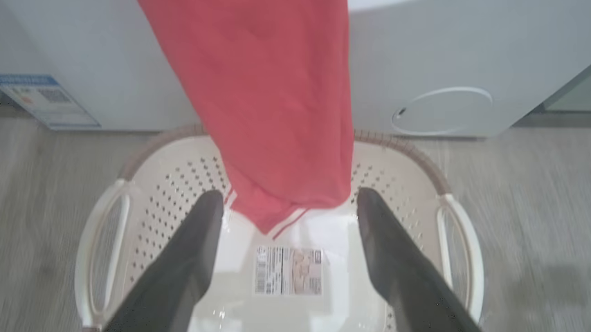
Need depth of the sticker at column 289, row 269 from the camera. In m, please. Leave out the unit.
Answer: 0.430
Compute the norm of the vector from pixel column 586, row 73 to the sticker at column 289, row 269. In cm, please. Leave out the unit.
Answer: 42.0
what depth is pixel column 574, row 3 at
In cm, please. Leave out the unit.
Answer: 26.7
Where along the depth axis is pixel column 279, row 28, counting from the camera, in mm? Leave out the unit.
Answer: 240
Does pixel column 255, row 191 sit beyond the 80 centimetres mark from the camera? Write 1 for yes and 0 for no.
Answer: 0
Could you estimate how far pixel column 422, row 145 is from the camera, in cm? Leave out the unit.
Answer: 51.9
